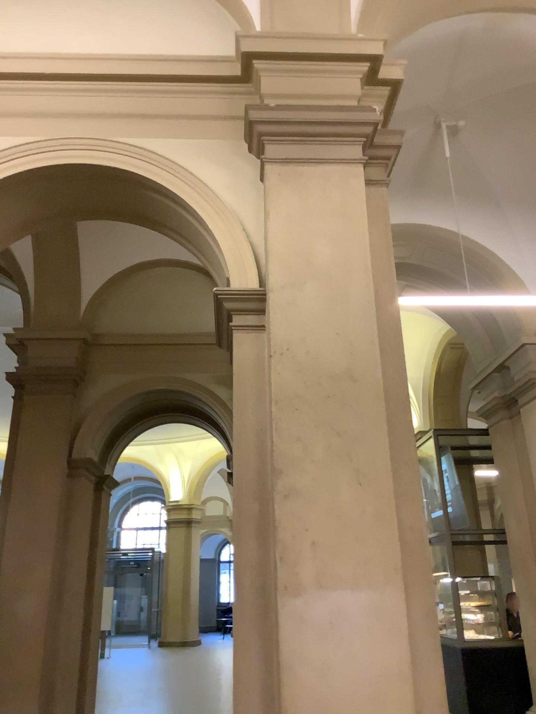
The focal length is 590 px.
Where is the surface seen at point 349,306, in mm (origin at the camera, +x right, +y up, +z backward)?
(409, 213, -2932)

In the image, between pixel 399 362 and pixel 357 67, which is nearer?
pixel 399 362

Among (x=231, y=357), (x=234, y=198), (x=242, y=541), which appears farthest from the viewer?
(x=234, y=198)

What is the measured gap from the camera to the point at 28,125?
11.5 ft

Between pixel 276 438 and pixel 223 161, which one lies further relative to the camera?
pixel 223 161

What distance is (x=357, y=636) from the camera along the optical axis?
236 cm

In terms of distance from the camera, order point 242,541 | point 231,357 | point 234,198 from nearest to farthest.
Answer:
1. point 242,541
2. point 231,357
3. point 234,198

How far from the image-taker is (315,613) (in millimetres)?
2402

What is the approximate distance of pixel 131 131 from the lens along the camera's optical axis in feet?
11.7

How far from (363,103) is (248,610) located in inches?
111

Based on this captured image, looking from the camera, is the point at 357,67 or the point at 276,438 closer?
the point at 276,438

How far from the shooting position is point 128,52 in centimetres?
364

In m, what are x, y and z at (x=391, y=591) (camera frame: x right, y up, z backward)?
(0.53, -1.04, -2.53)

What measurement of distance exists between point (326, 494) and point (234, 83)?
252cm

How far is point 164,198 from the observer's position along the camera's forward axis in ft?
11.5

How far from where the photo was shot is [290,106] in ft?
11.0

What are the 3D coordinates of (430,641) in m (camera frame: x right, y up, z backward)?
(0.72, -1.29, -2.59)

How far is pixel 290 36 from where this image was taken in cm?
354

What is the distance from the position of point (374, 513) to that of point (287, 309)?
105cm

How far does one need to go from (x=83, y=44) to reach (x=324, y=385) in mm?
2724

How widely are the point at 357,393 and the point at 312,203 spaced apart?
109 centimetres

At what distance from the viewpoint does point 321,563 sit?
2.47 meters

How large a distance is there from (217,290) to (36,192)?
1315 mm
